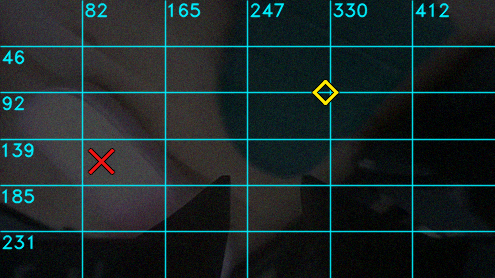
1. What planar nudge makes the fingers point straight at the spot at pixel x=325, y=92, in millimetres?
41 millimetres right, 28 millimetres up
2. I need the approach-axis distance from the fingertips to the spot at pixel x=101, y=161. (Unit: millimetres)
83 millimetres
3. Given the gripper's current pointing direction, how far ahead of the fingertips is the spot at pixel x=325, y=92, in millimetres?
70 millimetres
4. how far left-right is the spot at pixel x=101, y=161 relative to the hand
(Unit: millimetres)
125 millimetres left
